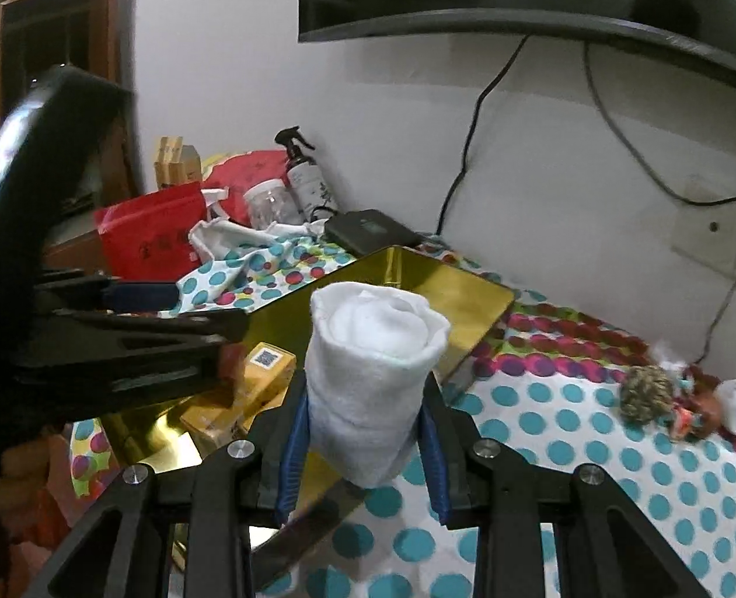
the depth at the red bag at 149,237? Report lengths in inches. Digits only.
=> 16.7
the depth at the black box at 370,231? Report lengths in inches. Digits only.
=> 19.4
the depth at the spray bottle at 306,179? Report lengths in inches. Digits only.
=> 22.0
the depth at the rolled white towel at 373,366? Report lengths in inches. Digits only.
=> 3.4
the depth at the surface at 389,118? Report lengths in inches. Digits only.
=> 18.8
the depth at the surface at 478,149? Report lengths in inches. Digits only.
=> 16.0
